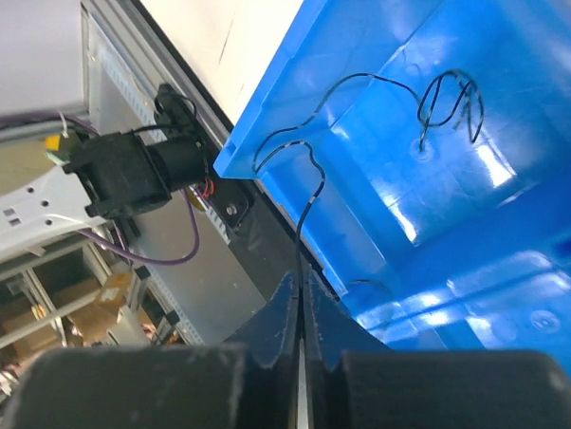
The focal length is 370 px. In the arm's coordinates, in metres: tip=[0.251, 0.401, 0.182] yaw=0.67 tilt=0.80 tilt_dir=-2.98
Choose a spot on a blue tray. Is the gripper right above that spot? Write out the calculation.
Blue tray: pixel (412, 211)
Where the gripper would land: (462, 168)
Gap right in the picture ≈ -0.033 m
Gap up in the picture ≈ -0.045 m
Picture right, in the arm's axes = (cos(yaw), sin(yaw)) = (cos(0.67), sin(0.67)) = (0.784, 0.621)
Picture up, in the arm's axes = (-sin(yaw), cos(yaw)) = (-0.621, 0.784)
Move = gap right * picture right + gap up * picture up = -0.033 * (0.784, 0.621) + (-0.045) * (-0.621, 0.784) = (0.002, -0.056) m
New position = tip + move = (0.251, 0.401) + (0.002, -0.056) = (0.253, 0.345) m
Distance to move = sqrt(0.002^2 + (-0.056)^2) = 0.056 m
Lined up (within 0.02 m)? 0.056 >= 0.02, so no
